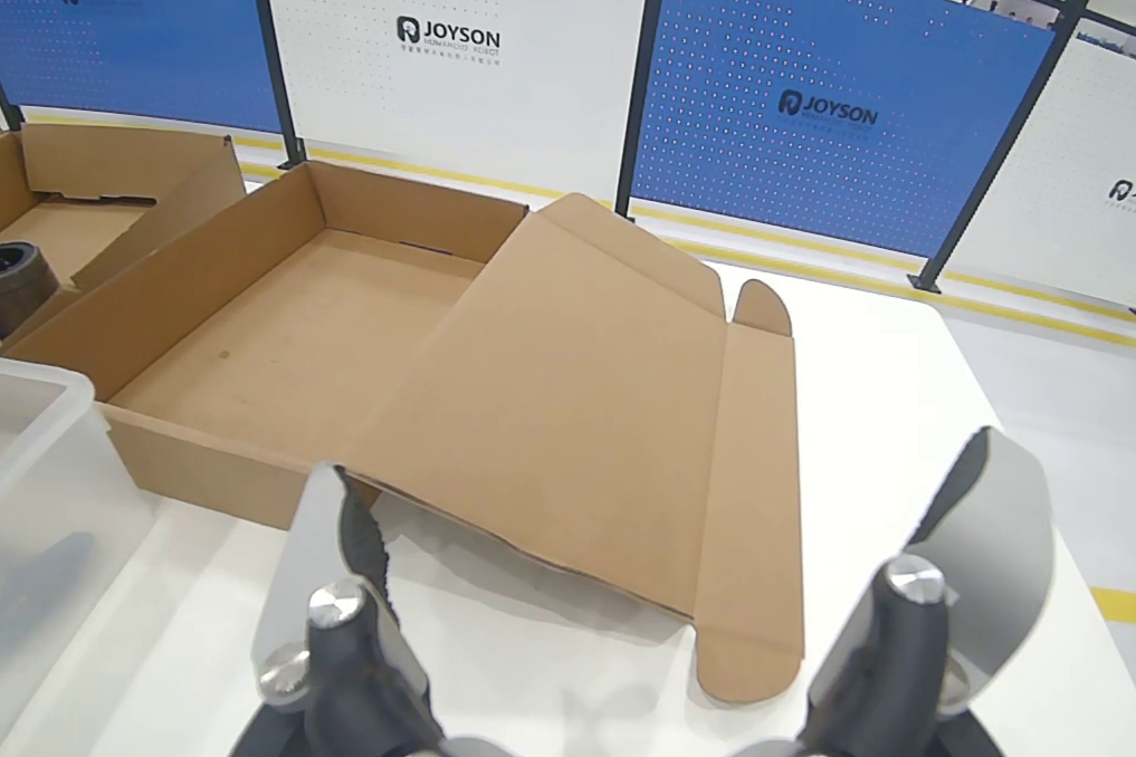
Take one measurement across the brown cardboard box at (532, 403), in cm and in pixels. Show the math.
Actual size ≈ 48.4 cm
Edges: (143, 260), (799, 502)
Size in pixels = sqrt((799 - 143)^2 + (502 - 260)^2) = 699 px
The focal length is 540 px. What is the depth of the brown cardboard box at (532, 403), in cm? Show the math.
Depth = focal length * actual size / size in pixels = 540 * 48.4 / 699 = 37.4 cm
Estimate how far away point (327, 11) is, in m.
1.95
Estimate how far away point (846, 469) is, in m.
0.40
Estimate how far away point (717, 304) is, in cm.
50.4
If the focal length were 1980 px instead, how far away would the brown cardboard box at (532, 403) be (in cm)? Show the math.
Depth = focal length * actual size / size in pixels = 1980 * 48.4 / 699 = 137.1 cm
